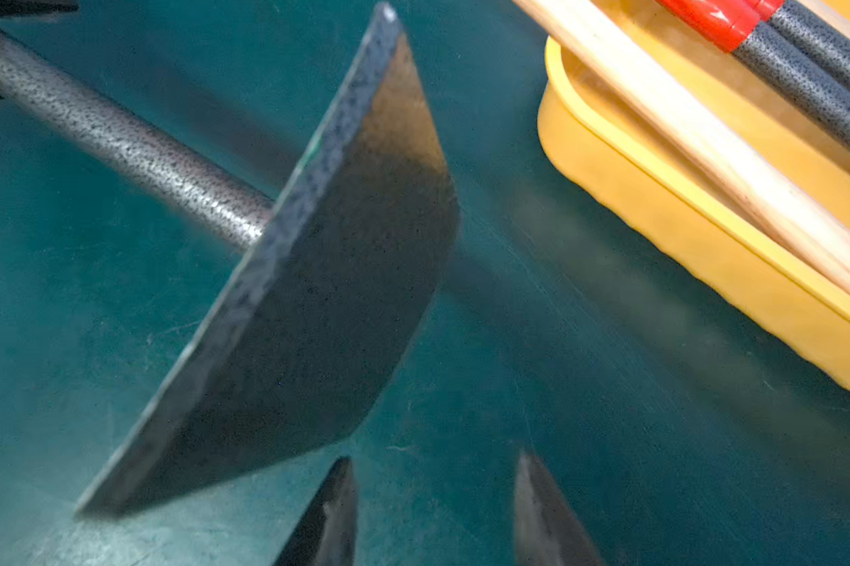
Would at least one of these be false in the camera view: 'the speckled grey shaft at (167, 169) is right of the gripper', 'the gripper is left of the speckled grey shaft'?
Yes

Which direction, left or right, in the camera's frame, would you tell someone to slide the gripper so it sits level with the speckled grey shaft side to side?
Left

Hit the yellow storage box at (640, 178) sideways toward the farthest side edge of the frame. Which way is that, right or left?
Left

